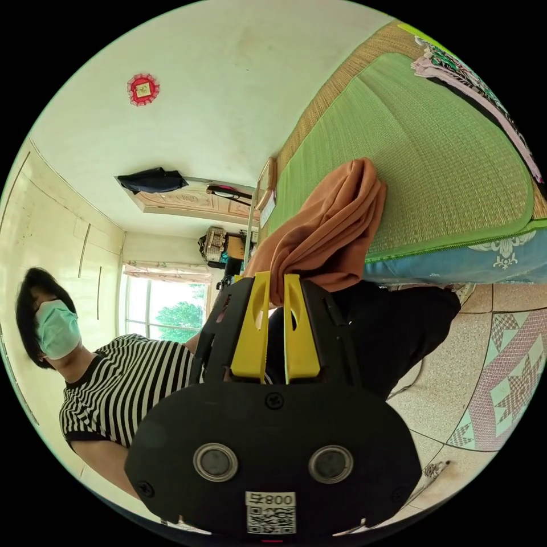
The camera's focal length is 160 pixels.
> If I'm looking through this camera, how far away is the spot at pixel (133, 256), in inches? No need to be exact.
103 in
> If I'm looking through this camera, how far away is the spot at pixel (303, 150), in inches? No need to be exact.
26 in
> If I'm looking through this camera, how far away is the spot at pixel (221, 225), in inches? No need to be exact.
101 in
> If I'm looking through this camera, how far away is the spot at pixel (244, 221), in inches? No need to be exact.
98 in
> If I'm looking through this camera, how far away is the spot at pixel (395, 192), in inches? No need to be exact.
9 in
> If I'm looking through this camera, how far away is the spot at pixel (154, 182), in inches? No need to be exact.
43 in
